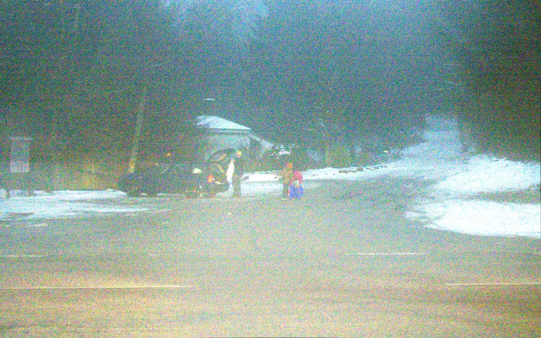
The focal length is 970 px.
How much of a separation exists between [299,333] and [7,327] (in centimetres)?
264

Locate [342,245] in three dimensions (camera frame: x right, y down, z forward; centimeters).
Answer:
(128, 137, 1674)

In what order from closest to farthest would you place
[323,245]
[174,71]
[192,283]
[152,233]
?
[192,283]
[323,245]
[152,233]
[174,71]

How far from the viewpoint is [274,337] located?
8.18 m

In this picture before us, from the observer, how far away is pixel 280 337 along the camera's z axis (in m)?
8.17

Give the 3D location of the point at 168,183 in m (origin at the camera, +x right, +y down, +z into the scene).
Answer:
(-3.87, 0.69, 37.08)

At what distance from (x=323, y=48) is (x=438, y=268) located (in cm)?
5427

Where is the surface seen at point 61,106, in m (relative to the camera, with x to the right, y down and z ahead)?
(-8.16, -2.30, 37.92)

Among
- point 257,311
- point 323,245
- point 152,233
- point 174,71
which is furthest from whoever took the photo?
point 174,71

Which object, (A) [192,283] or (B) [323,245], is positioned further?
(B) [323,245]

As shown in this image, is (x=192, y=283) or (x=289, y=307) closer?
(x=289, y=307)

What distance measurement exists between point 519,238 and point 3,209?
16183 millimetres

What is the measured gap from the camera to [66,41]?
3767cm

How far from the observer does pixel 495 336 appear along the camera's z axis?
8.25 m

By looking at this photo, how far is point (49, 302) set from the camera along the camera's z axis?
997 cm

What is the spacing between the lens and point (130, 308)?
9.53 meters

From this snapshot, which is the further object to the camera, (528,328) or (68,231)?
(68,231)

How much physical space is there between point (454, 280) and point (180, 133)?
1244 inches

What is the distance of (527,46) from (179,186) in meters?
14.4

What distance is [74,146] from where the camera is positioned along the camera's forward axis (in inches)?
1445

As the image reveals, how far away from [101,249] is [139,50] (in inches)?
1209

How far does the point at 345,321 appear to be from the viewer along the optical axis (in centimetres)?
893

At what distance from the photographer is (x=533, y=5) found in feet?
129
